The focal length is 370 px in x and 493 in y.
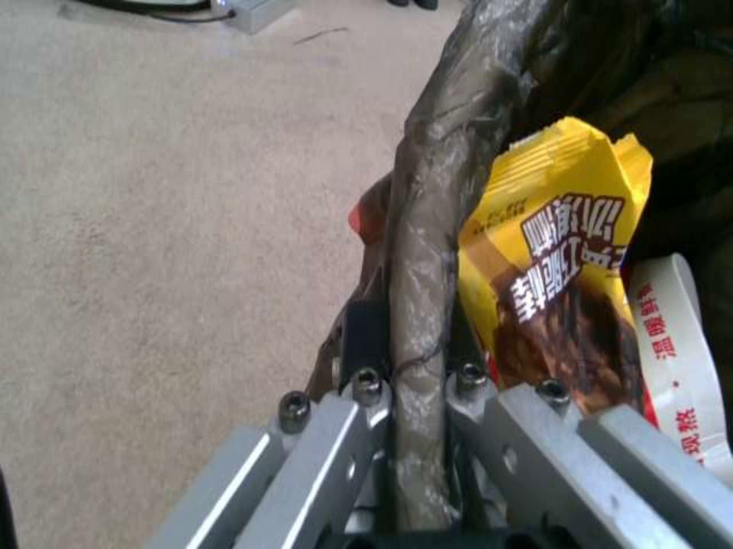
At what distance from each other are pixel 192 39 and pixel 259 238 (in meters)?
0.552

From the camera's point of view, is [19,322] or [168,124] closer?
[19,322]

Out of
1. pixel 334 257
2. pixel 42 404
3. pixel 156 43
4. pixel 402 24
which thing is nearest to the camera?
pixel 42 404

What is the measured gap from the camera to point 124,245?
0.540 m

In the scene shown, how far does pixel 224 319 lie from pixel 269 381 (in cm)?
9.6

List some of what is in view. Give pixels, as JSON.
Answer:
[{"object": "trash bin", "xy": [427, 229]}, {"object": "yellow wrapper", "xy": [553, 252]}]

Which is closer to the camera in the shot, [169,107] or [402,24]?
[169,107]

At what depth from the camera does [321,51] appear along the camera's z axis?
100.2 cm

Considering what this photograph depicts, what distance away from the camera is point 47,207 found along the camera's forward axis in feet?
1.795

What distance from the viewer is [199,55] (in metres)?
0.866

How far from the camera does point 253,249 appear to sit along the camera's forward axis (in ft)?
1.917

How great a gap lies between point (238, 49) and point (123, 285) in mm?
598

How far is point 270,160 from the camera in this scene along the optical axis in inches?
27.88

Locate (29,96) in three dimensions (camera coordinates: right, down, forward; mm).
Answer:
(-613, -247, 668)

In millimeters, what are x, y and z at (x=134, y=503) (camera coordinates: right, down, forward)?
(-245, 181, 389)

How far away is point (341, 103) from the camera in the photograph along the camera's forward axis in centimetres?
87.3

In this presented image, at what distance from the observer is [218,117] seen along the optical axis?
75.0 centimetres

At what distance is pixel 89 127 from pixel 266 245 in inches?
14.96
